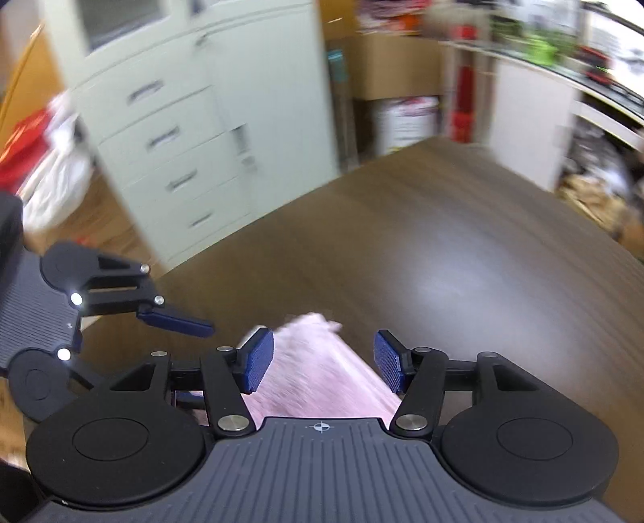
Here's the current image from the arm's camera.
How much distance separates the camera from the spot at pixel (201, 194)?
Approx. 97.0 centimeters.
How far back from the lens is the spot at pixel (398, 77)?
Approx. 114.6 centimeters.
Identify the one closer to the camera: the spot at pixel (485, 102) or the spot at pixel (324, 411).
The spot at pixel (324, 411).
